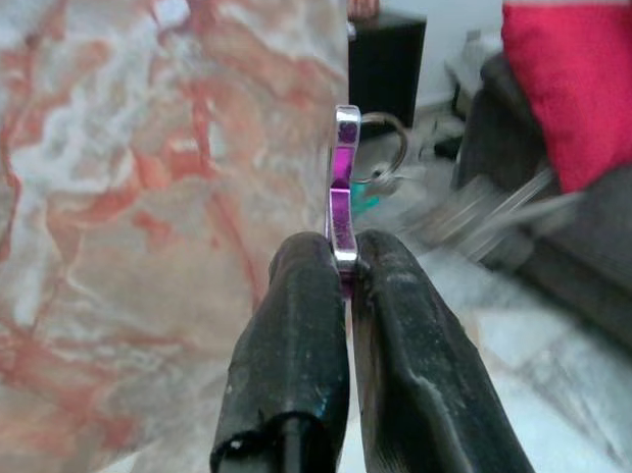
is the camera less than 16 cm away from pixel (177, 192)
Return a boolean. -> False
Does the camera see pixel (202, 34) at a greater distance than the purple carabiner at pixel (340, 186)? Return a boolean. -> True
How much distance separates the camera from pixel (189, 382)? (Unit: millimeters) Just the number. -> 544
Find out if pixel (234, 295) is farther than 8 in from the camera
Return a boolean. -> True
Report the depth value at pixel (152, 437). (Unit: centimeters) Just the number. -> 56.5
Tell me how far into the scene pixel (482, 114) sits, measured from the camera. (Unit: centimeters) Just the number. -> 96.7
